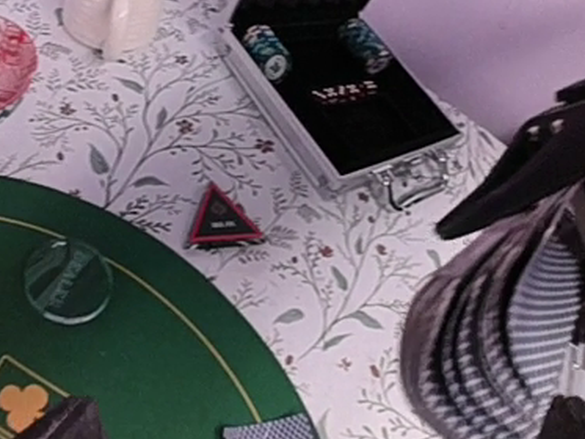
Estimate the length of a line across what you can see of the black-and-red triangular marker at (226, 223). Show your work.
Actual span ≈ 5.4 cm
Opposite edges: (196, 213), (262, 235)
Span in pixels = √((262 − 196)² + (235 − 213)²) = 70 px
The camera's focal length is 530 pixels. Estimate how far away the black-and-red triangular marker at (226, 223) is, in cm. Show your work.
Distance from the camera = focal length × actual span ÷ span in pixels = 530 × 5.4 ÷ 70 = 40.9 cm
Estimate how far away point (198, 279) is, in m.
0.373
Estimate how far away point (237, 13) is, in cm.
53.4
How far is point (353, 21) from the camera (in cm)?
62.6
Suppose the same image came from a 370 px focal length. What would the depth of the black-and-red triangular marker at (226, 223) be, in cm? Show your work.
Distance from the camera = focal length × actual span ÷ span in pixels = 370 × 5.4 ÷ 70 = 28.5 cm
